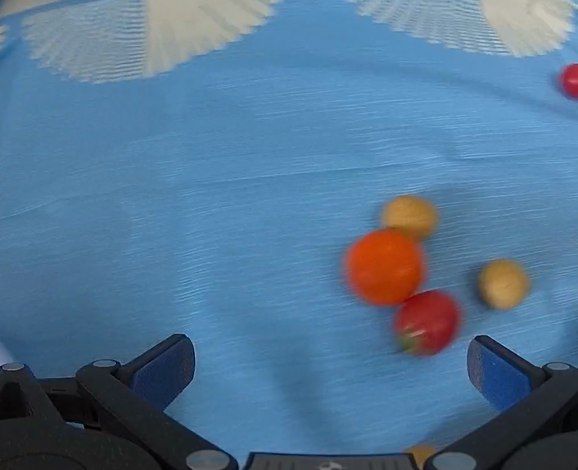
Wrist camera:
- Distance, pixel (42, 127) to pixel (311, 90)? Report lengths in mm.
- roughly 199 millimetres
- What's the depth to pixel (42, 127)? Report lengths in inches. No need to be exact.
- Looks like 10 inches.
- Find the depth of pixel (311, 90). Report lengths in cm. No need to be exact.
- Around 27 centimetres.
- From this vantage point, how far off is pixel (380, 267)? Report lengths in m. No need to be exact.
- Somewhere near 0.19 metres.
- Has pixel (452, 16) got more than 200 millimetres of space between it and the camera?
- Yes.
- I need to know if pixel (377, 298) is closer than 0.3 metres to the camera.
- Yes.
